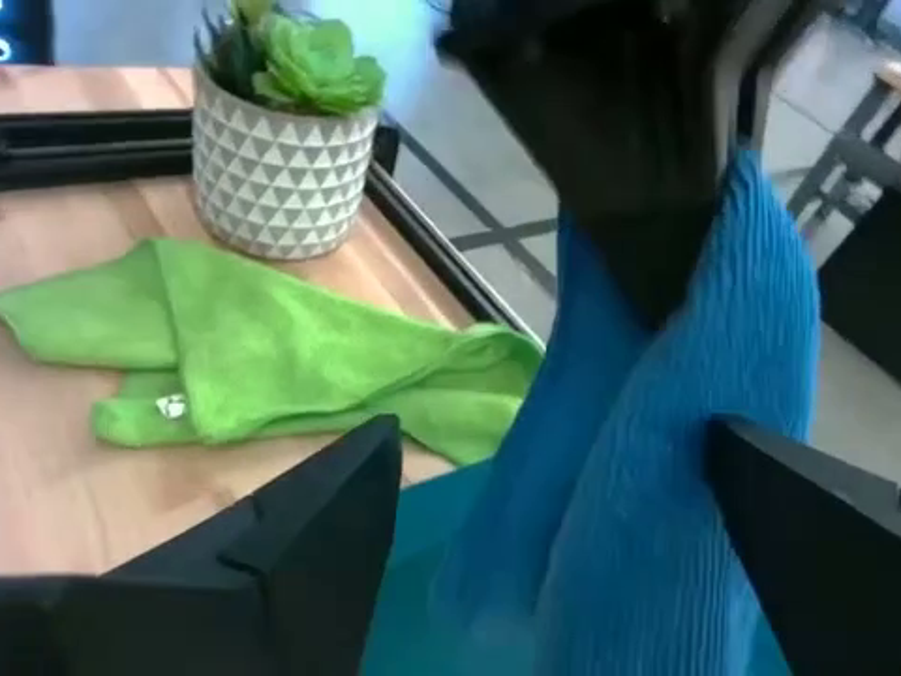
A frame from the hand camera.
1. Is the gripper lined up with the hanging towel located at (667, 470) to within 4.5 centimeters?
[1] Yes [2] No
1
